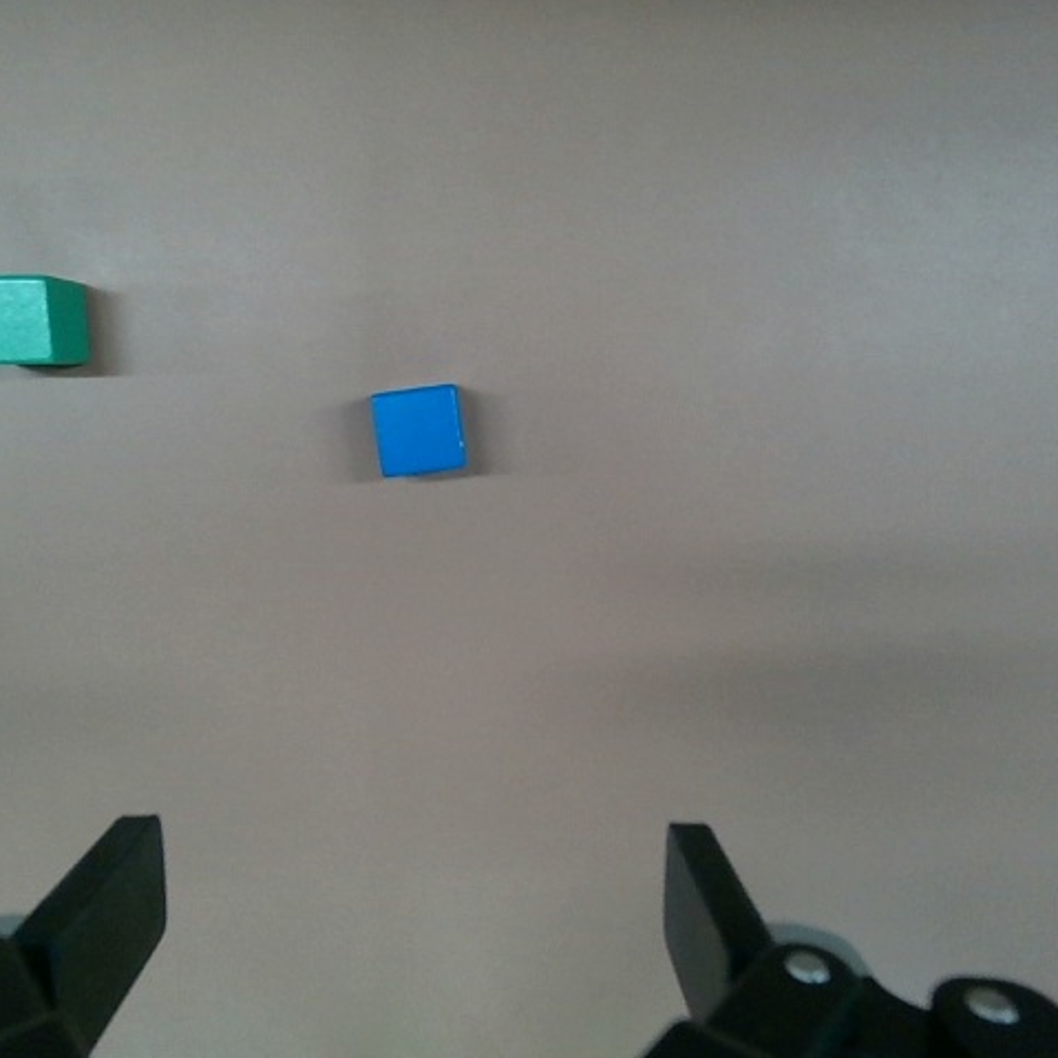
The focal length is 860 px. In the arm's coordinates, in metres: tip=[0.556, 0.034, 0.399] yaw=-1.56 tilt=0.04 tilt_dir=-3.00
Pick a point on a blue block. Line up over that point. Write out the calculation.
Blue block: at (418, 422)
Spot straight below the gripper: (455, 529)
Gap right in the image ≈ -0.019 m
Gap up in the image ≈ 0.071 m
Image right, in the arm's axes = (cos(yaw), sin(yaw)) = (cos(-1.56), sin(-1.56)) = (0.011, -1.000)
Image up, in the arm's axes = (-sin(yaw), cos(yaw)) = (1.000, 0.011)
Move = gap right × image right + gap up × image up = -0.019 × (0.011, -1.000) + 0.071 × (1.000, 0.011) = (0.071, 0.020) m
New position = tip + move = (0.556, 0.034) + (0.071, 0.020) = (0.627, 0.054) m
Distance to move = √(0.071² + 0.020²) = 0.074 m
Lined up already (within 0.02 m)? 0.074 ≥ 0.02, so no
